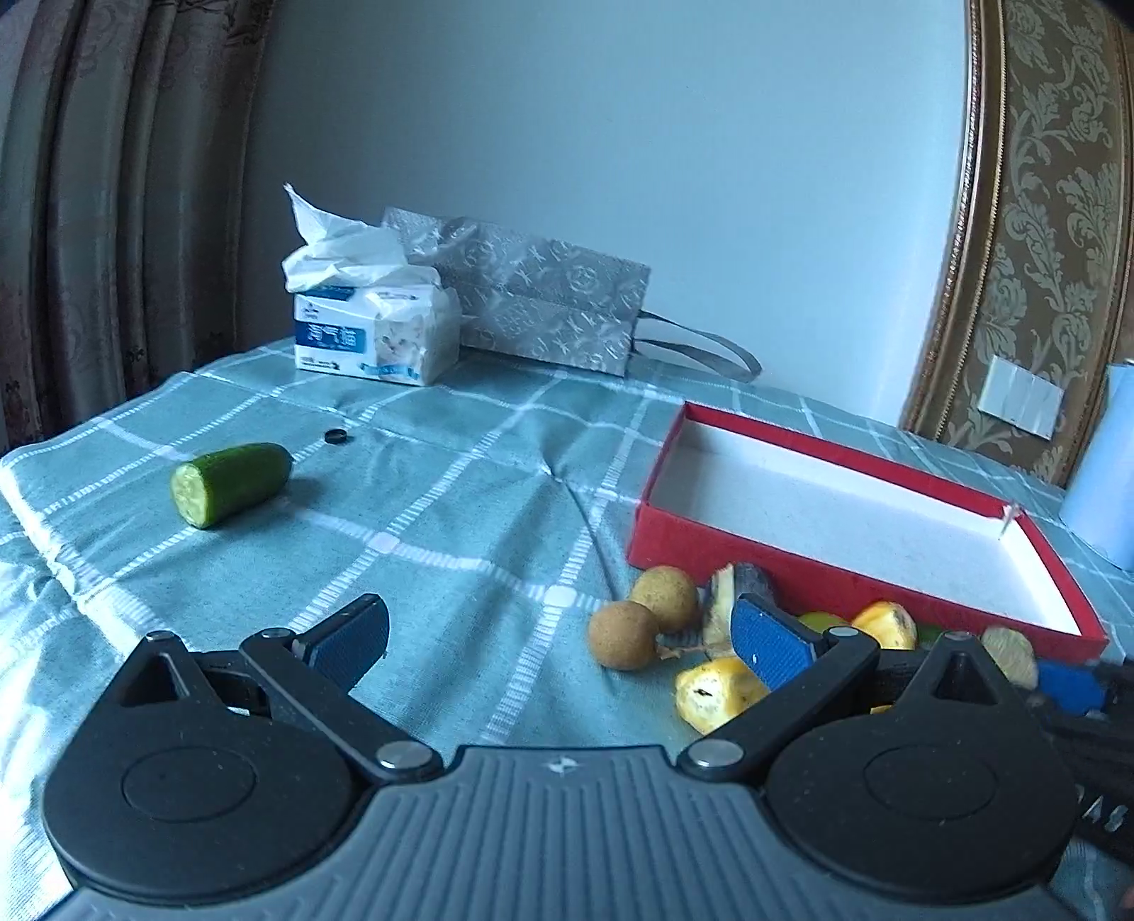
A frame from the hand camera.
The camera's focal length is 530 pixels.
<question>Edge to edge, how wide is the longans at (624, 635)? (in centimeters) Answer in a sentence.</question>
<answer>The longans at (624, 635) is roughly 2.5cm across.</answer>
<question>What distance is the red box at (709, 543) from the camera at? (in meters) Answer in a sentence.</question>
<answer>Relative to the camera, the red box at (709, 543) sits at a depth of 0.234m.</answer>
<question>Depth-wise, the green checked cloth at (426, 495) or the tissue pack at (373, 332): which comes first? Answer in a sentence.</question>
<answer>The nearer to the camera, of the green checked cloth at (426, 495) and the tissue pack at (373, 332), is the green checked cloth.</answer>
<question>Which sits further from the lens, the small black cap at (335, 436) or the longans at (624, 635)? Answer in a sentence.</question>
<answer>Between the longans at (624, 635) and the small black cap at (335, 436), the object deeper in the scene is the small black cap.</answer>
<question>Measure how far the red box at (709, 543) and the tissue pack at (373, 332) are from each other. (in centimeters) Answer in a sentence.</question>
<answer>The red box at (709, 543) and the tissue pack at (373, 332) sit about 31.5cm from each other.</answer>
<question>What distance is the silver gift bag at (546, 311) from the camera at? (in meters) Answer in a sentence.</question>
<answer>The silver gift bag at (546, 311) is at a depth of 0.516m.</answer>
